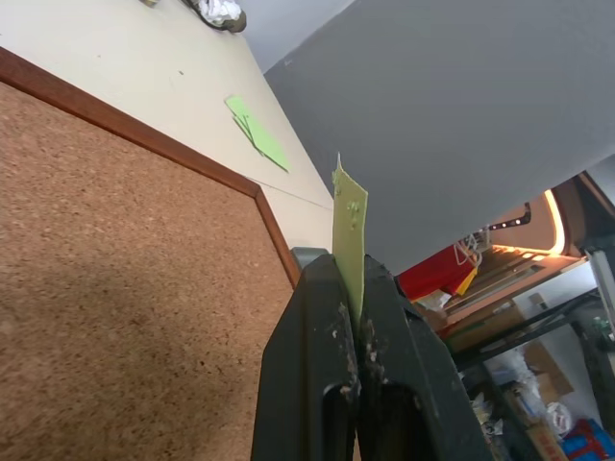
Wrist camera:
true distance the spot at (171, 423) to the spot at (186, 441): 8 mm.
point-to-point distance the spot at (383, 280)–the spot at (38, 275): 105 mm.
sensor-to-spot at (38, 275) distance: 114 mm.
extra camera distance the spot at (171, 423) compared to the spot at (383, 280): 50 mm.
